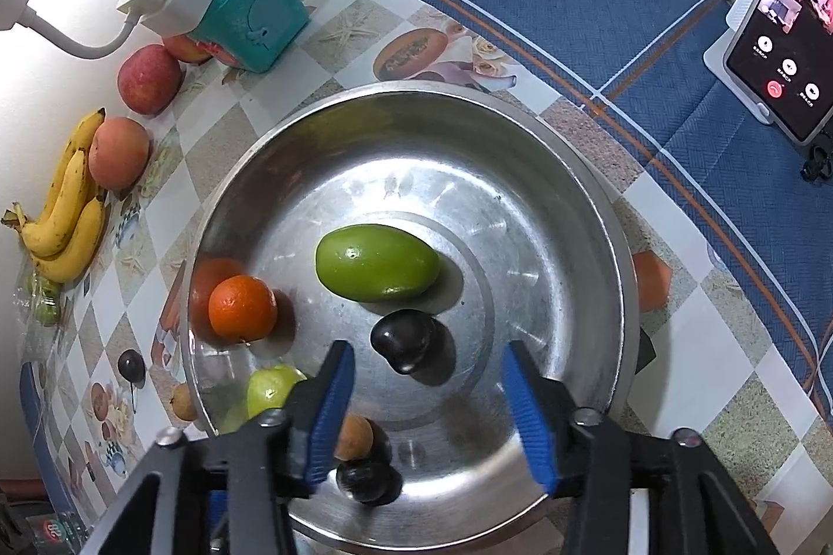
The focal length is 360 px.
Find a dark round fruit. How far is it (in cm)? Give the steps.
Pixel: (403, 336)
Edge pixels: (386, 359), (431, 316)
Apparent size = √((431 - 386)² + (359 - 316)²) = 62 px
True size ≈ 2.8 cm
Depth = focal length · true size / apparent size = 360 · 2.8 / 62 = 16.3 cm
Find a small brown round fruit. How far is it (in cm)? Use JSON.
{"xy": [354, 445], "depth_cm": 15.0}
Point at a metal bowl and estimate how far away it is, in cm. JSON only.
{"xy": [448, 165], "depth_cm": 18.3}
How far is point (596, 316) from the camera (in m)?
0.138
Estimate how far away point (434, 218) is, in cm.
18.3
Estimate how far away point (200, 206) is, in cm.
22.9
